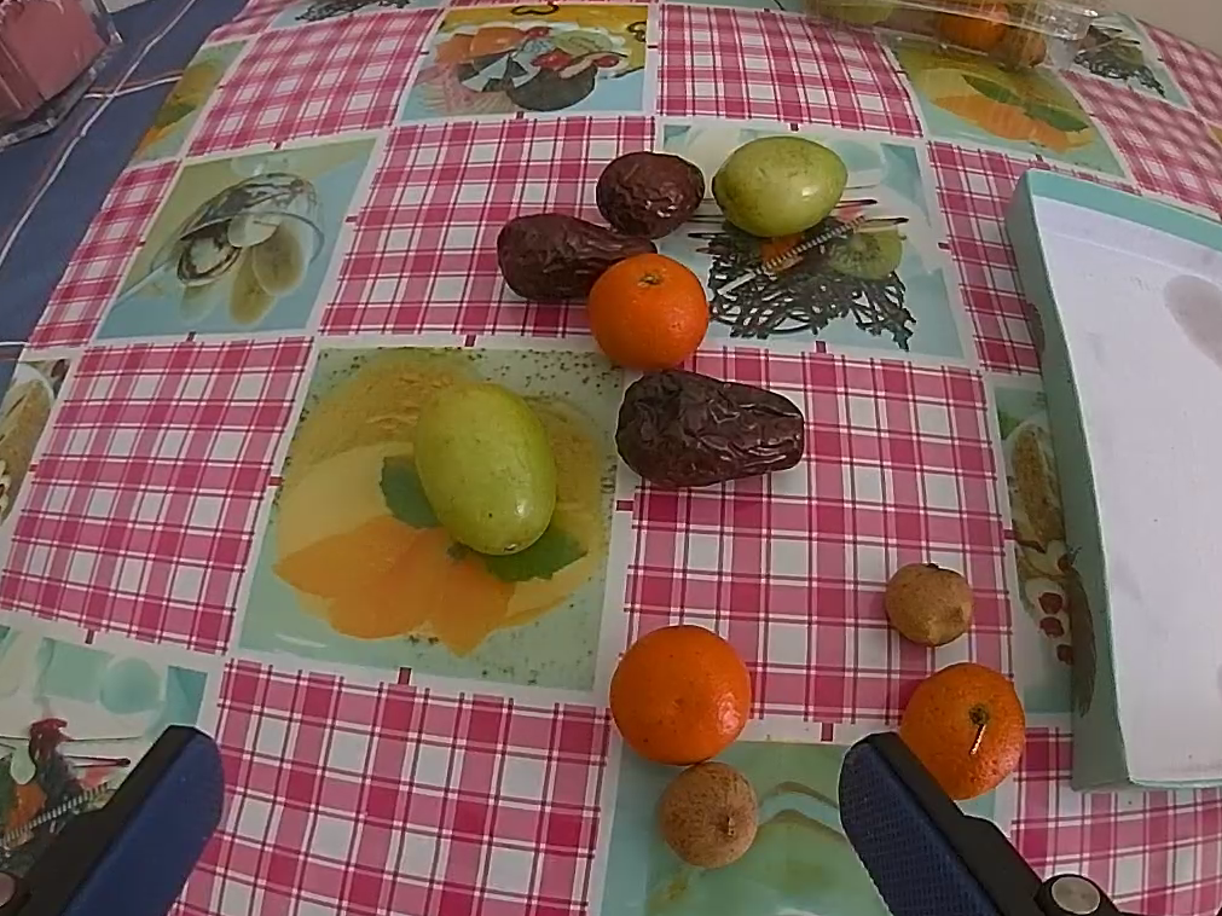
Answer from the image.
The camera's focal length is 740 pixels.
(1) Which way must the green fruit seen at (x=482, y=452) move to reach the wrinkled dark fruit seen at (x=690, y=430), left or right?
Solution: right
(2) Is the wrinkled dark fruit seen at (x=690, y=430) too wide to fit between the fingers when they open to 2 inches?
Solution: no
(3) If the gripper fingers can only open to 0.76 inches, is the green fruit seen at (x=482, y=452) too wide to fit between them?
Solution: yes
